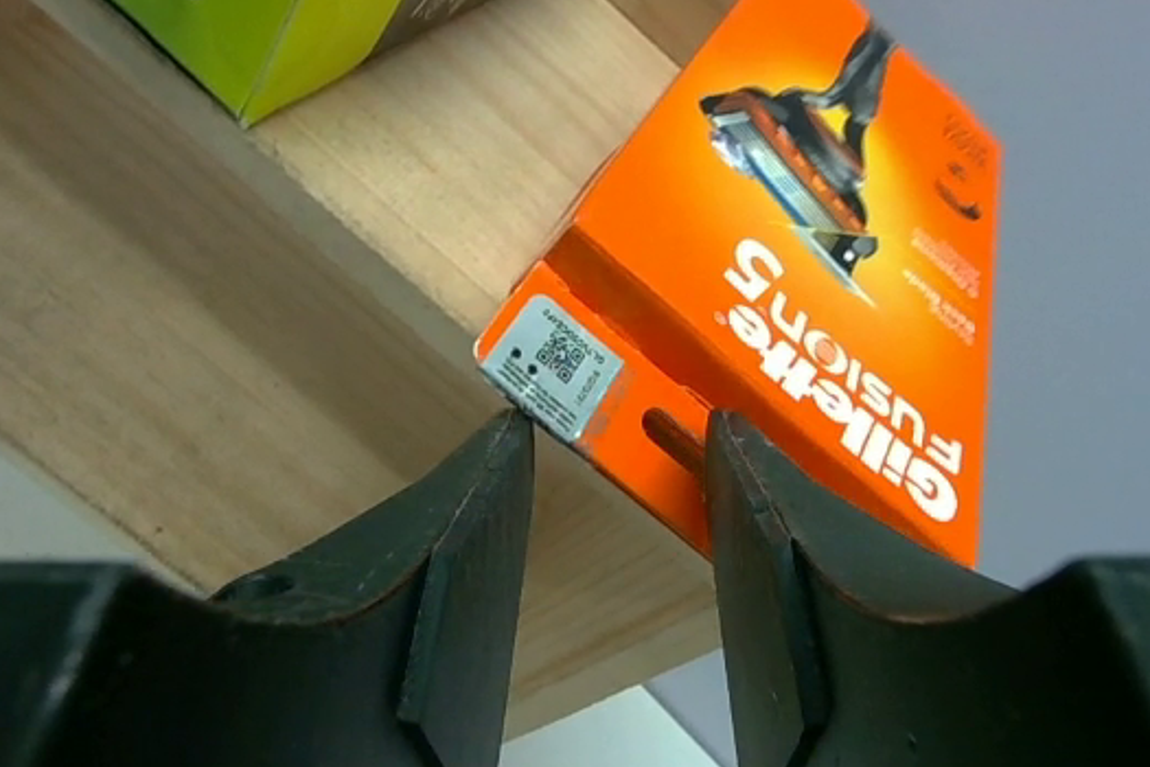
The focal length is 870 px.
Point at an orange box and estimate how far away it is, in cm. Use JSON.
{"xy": [778, 257], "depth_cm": 17.9}
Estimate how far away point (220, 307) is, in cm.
41.6
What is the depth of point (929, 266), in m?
0.212
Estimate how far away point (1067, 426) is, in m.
0.448
